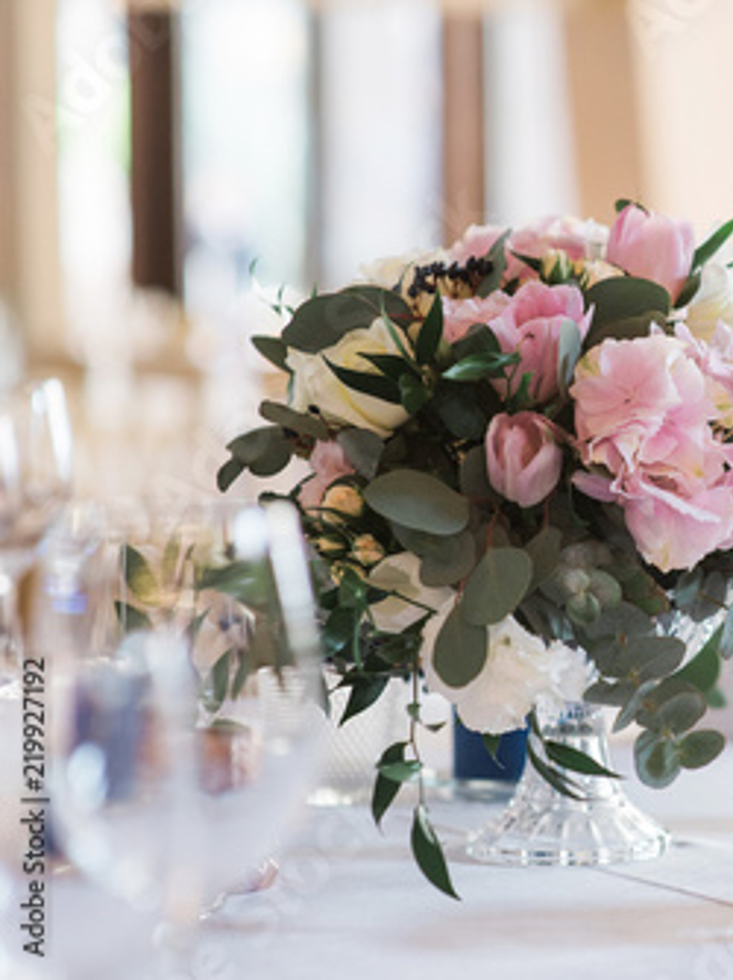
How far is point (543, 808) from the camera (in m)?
1.599
